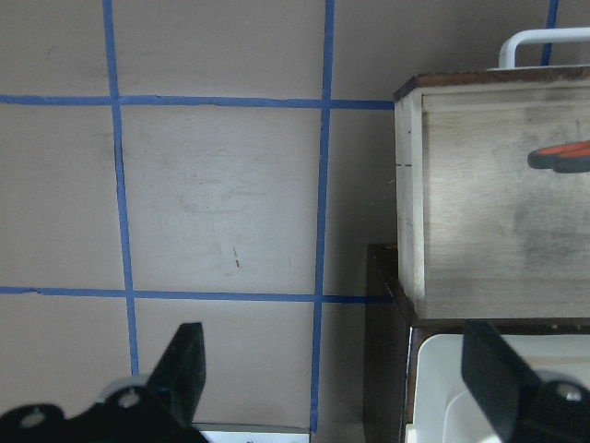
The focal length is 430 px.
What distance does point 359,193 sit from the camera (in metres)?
0.509

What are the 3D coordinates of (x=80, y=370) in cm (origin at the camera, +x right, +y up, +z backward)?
(-29.4, -19.9, -56.9)

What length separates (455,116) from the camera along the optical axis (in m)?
0.379

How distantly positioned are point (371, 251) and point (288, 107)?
192 mm

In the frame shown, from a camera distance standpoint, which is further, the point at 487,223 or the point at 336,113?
the point at 336,113

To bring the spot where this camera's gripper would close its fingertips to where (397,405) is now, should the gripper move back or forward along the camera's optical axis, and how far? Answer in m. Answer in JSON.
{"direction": "forward", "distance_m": 0.199}

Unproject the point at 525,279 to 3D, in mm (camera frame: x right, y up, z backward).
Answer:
(205, -54, -398)

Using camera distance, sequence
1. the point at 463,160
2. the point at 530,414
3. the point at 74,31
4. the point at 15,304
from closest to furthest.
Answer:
the point at 530,414 < the point at 463,160 < the point at 74,31 < the point at 15,304

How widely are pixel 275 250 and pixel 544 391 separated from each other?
436 mm

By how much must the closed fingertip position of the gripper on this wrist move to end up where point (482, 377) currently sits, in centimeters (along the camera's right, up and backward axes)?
(4.2, -0.7, 3.3)

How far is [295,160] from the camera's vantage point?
1.644ft

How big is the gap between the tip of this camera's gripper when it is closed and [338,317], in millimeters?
399

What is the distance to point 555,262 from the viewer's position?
396 mm

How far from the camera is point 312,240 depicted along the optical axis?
52.3 cm

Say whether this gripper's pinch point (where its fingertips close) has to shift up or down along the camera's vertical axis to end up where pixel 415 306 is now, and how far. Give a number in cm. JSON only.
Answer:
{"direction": "down", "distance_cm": 3.2}

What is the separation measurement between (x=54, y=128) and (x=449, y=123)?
1.413 ft

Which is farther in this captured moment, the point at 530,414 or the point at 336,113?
the point at 336,113

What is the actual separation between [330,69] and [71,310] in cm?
43.6

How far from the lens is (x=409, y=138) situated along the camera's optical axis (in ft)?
1.124

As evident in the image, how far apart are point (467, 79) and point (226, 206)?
0.305 meters

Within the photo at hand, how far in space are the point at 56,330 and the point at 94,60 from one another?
341 mm

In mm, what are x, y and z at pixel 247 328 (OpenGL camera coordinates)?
(-70, -138, -552)

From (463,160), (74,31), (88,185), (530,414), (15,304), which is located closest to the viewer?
(530,414)

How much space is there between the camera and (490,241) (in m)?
0.393

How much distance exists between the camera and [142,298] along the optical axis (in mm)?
544

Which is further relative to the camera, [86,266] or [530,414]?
[86,266]

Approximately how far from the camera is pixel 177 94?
0.485 meters
